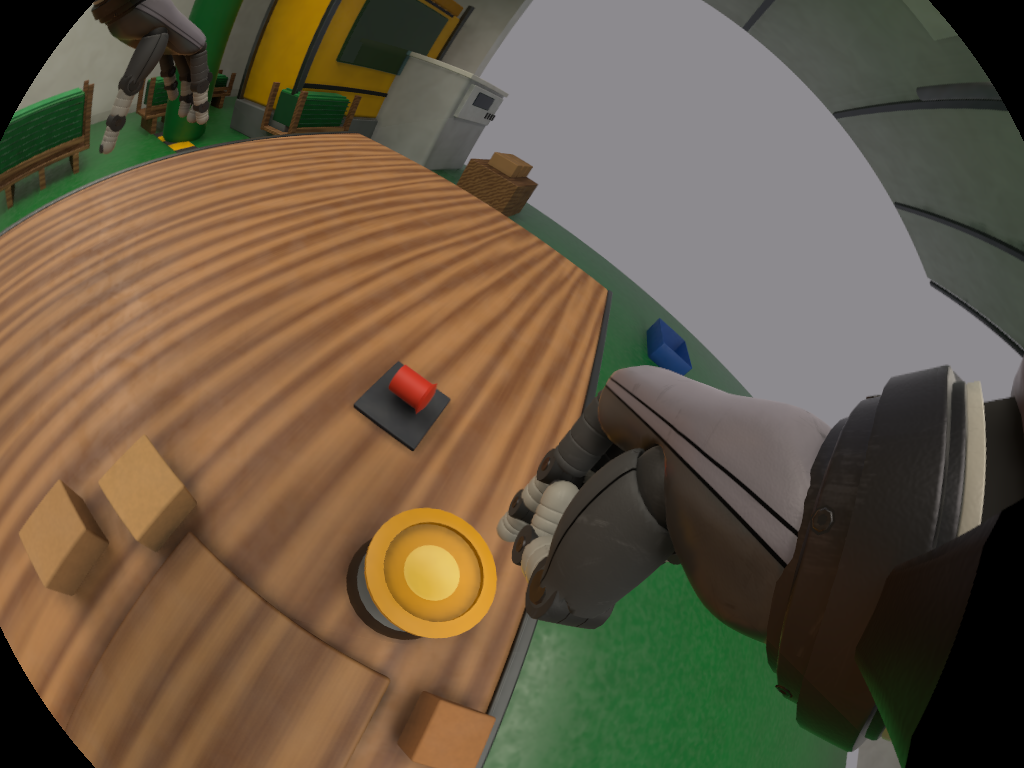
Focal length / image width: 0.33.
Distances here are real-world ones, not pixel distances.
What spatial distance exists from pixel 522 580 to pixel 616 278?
445.2 cm

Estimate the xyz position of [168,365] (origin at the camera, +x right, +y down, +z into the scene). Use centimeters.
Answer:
(-39.7, -2.1, 25.2)

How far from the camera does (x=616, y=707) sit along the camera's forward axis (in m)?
0.888

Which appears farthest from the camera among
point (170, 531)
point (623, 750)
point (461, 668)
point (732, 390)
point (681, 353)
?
point (732, 390)

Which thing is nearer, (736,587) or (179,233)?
(736,587)

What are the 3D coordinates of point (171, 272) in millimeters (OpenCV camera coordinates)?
(-503, -165, 304)

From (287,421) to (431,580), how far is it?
0.770 feet

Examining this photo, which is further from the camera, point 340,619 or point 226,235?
point 226,235

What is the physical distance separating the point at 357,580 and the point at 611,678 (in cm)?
136.8

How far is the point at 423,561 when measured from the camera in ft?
0.723

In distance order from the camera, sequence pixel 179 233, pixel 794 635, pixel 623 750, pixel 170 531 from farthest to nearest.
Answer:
pixel 623 750
pixel 179 233
pixel 170 531
pixel 794 635

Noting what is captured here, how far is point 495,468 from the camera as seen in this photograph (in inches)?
16.89

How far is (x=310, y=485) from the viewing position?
29.1 centimetres

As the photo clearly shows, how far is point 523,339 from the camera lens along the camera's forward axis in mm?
649

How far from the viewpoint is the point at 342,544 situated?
0.897ft

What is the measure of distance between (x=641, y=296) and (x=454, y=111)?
3341 mm

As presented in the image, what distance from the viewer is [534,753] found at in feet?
2.175

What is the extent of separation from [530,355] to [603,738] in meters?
1.464

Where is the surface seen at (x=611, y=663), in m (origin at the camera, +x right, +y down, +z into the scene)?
(0.407, 1.145, 1.028)

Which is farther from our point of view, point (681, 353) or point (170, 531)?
point (681, 353)

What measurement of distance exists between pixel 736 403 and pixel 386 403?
38.8 centimetres

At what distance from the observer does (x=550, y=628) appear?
1041 mm

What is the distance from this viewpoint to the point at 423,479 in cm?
36.7
